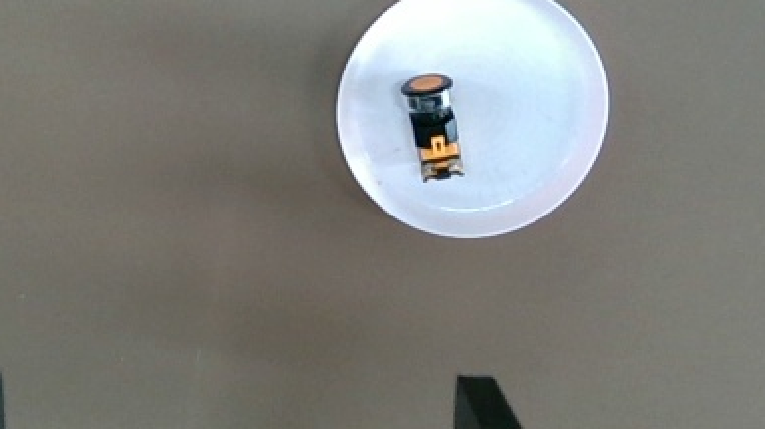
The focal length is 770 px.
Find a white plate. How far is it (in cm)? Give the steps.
Position in the image: (523, 62)
Opposite edges: (338, 108), (607, 108)
Size in pixels = 607 - 338 = 269 px
Physical size ≈ 18.5 cm
Depth = focal length × physical size / size in pixels = 770 × 18.5 / 269 = 53.0 cm
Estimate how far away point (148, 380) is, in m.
0.630
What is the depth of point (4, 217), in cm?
60.3
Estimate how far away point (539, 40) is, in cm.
52.7
